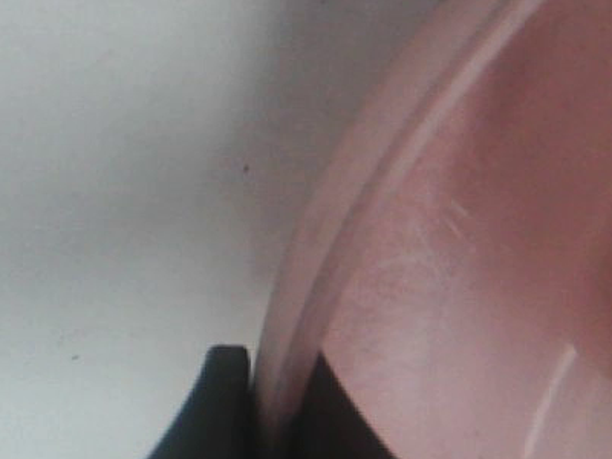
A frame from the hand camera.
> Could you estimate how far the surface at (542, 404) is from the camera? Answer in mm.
~136 mm
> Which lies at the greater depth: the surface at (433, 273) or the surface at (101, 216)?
The surface at (101, 216)
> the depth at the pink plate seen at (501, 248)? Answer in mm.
~119 mm
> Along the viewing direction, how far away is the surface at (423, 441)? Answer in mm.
~127 mm
